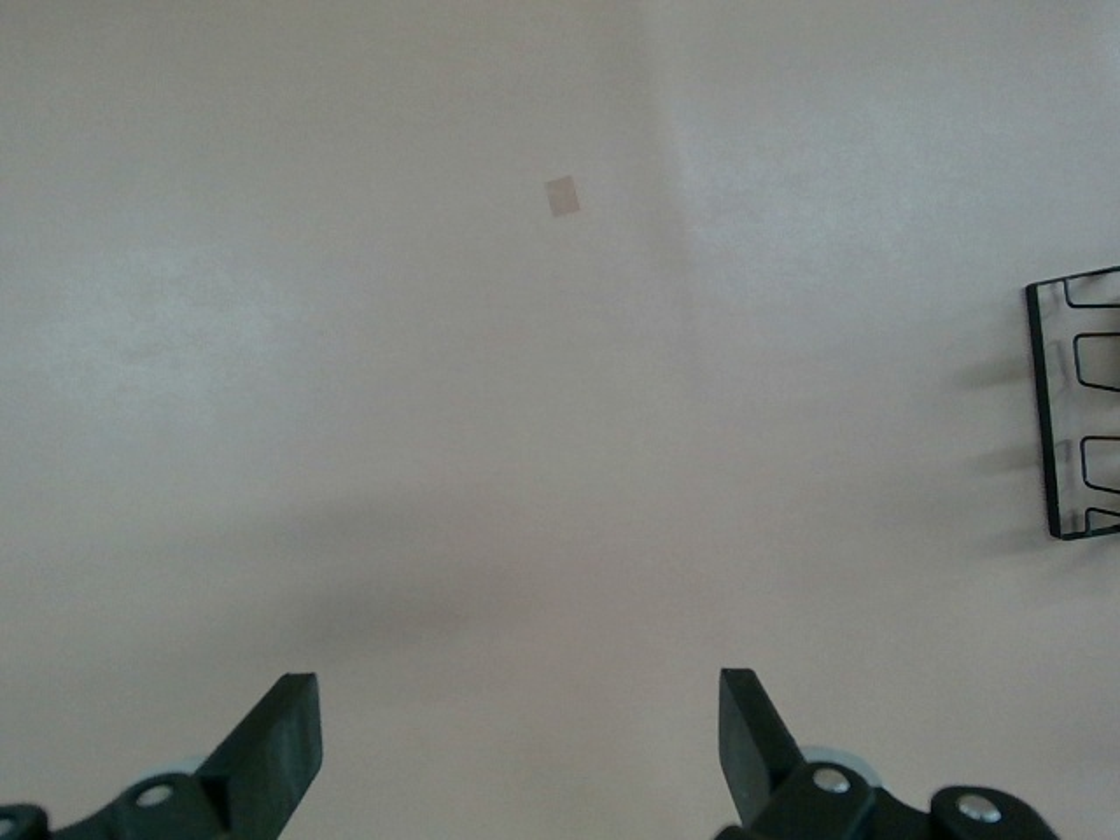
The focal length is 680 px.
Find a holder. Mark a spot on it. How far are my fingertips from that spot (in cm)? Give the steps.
Where the fingertips would meet: at (522, 684), depth ≈ 16.4 cm
Holder: at (1068, 422), depth ≈ 58.2 cm
Forward = object depth - fingertip depth = 58.2 - 16.4 = 41.8 cm
Right of the fingertips ≈ 44.6 cm
Down from the fingertips ≈ -6.7 cm
Distance = √(forward² + right² + down²) = √(41.8² + 44.6² + (-6.7)²) = 61.5 cm
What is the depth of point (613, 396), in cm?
58.3
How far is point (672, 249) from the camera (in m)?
0.569
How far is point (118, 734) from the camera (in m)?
0.623
